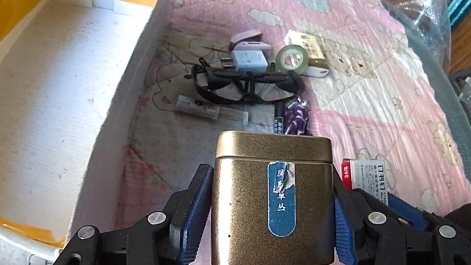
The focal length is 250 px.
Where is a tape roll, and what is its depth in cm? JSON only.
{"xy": [290, 57], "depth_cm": 33.8}
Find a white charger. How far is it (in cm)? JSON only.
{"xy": [248, 59], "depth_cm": 31.2}
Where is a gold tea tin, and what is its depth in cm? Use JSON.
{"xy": [272, 200], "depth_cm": 9.1}
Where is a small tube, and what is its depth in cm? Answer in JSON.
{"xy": [199, 109], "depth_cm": 25.6}
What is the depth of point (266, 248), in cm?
8.4
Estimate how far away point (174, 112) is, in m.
0.25
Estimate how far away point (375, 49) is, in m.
0.53
